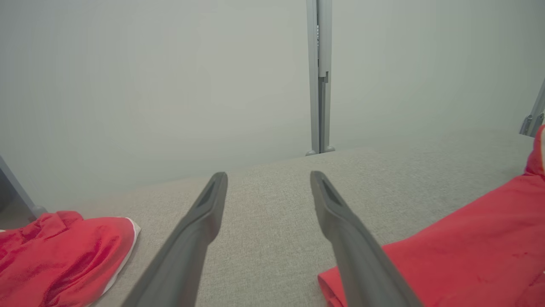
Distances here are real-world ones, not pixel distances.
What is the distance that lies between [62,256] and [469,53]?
113.8cm

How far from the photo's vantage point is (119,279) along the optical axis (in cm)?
20.9

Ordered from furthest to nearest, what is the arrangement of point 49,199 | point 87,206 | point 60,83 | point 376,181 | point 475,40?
point 475,40, point 49,199, point 60,83, point 87,206, point 376,181

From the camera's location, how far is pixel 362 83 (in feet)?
2.20

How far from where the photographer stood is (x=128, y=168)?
623mm

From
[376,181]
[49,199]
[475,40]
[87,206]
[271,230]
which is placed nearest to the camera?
[271,230]

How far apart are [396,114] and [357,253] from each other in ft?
2.69

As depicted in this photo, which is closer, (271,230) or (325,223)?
(325,223)

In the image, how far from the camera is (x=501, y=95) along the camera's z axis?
800 mm

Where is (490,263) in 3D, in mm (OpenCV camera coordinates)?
(207, 96, 185)

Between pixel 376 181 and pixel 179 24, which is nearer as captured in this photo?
pixel 376 181

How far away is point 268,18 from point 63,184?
0.77 m

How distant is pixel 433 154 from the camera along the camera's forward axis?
0.38 metres

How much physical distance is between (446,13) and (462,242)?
2.585ft

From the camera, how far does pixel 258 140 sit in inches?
26.60

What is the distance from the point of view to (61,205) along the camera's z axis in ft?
2.05

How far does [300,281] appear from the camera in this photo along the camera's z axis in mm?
189

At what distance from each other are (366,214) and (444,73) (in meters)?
0.77

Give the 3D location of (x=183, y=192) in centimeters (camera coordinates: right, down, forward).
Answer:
(-15.4, 5.1, 35.6)

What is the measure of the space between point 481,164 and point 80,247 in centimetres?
57.1

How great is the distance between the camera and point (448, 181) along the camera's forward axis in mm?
302

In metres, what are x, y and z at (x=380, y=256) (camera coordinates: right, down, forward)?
(0.032, 0.028, 0.062)
